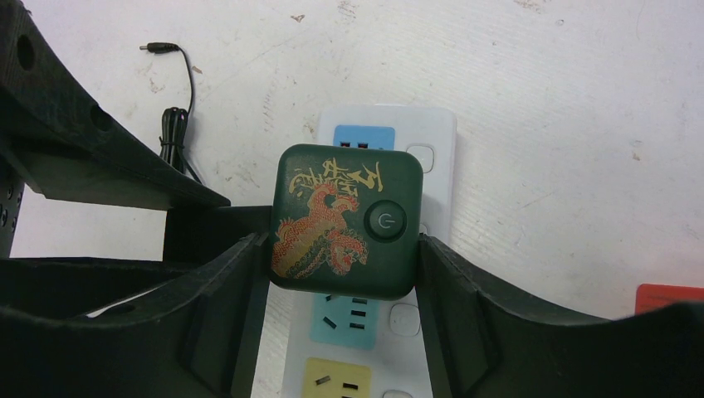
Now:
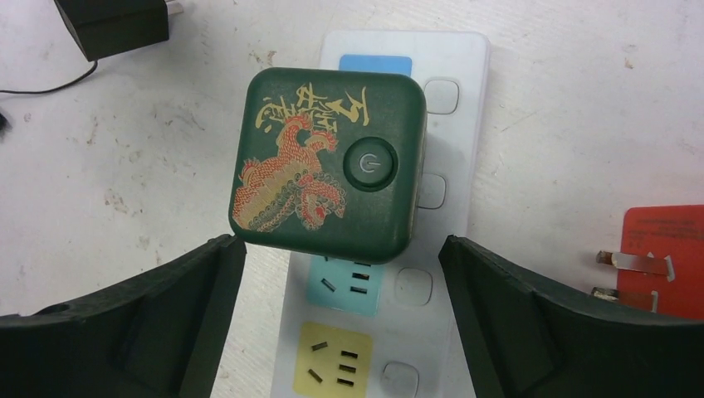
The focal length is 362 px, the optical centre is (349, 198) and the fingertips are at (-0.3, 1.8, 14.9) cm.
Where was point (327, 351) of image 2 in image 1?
[330, 385]
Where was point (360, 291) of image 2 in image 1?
[358, 327]
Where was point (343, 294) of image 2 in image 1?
[343, 331]
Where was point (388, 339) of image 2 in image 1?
[384, 369]
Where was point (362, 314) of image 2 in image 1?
[361, 348]
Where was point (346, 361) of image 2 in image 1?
[348, 392]
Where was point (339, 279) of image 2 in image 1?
[340, 316]
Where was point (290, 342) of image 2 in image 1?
[295, 378]
